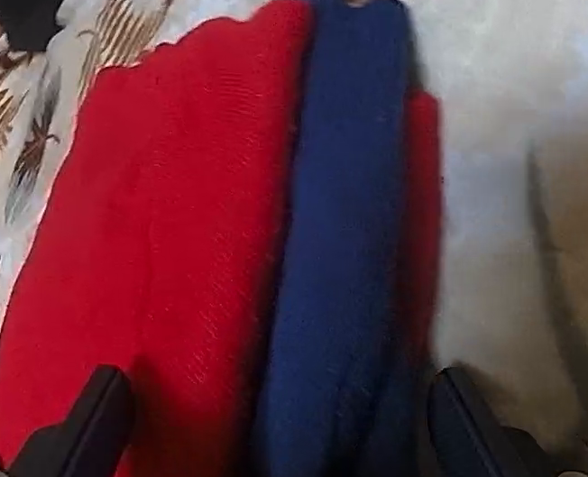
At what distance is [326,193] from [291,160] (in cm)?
1.3

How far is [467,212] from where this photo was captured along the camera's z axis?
0.416ft

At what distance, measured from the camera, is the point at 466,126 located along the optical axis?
0.132 meters

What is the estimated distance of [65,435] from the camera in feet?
0.299

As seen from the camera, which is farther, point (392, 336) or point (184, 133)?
point (184, 133)

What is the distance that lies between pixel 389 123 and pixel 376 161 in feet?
0.036

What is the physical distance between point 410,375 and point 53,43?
1.763 feet

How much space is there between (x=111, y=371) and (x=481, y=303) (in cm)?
8.2

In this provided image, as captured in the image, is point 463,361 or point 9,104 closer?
point 463,361

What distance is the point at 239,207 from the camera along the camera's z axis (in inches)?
5.00

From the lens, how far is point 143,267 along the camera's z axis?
140 mm

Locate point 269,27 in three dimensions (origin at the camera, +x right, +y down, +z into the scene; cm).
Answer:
(-0.7, -5.9, 14.7)

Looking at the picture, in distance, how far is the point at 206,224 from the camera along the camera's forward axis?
12.9cm

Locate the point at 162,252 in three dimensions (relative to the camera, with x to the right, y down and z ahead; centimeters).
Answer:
(-3.3, 0.3, 13.5)

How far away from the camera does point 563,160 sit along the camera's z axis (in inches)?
4.29

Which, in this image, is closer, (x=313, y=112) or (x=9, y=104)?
(x=313, y=112)

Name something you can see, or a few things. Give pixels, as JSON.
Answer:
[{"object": "dark blue band", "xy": [344, 221]}]

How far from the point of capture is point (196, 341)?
0.387 ft
